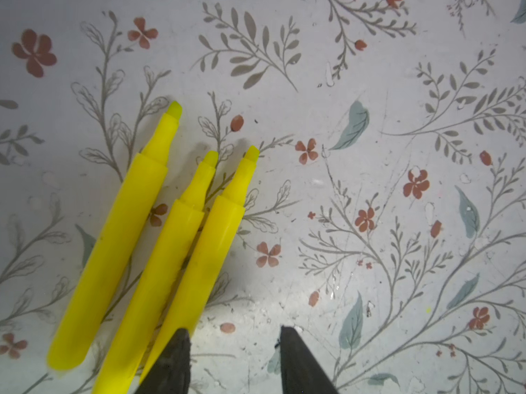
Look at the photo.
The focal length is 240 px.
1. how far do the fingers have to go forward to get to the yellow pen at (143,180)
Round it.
Approximately 3 centimetres.
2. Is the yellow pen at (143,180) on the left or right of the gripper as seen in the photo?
Left.
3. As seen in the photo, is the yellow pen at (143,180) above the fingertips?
Yes.
